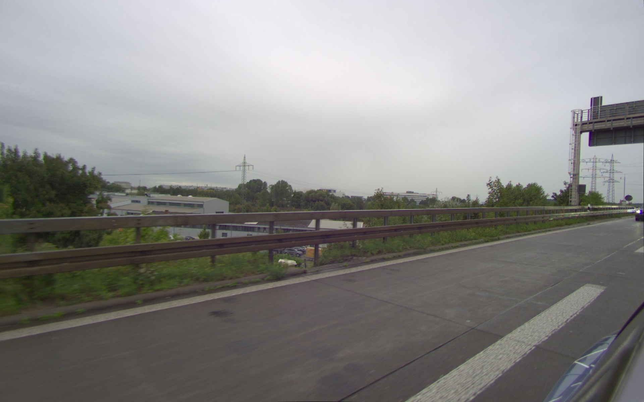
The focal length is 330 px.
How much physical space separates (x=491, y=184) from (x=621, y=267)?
2110 centimetres

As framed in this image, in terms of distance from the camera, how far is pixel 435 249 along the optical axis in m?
9.87

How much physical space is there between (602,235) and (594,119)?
2175 centimetres

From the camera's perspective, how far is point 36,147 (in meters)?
32.9

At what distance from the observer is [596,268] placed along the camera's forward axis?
716cm

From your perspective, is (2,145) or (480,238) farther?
(2,145)

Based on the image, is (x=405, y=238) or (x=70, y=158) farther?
(x=70, y=158)

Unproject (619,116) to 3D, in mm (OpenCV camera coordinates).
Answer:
(25594, -6632, 28256)

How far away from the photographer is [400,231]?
31.6 ft

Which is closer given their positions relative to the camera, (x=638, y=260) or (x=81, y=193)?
(x=638, y=260)

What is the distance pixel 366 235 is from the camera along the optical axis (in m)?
8.68

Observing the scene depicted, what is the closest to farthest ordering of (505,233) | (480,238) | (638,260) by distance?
1. (638,260)
2. (480,238)
3. (505,233)

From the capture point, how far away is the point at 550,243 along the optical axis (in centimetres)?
1120

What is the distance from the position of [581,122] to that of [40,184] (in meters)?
50.6

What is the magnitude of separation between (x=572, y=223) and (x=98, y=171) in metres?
43.7

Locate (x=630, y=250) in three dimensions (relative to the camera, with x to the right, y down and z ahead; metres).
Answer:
(9.25, 1.51, 9.86)

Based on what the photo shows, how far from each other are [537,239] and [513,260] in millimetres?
5684

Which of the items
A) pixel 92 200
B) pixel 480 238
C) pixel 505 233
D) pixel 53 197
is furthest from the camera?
pixel 92 200

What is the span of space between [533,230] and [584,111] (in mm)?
21914

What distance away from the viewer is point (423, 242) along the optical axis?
9757mm

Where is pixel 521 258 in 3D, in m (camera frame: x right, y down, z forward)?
(5.14, 1.49, 8.39)

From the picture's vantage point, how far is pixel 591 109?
97.6 ft

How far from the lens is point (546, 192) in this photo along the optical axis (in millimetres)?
73523
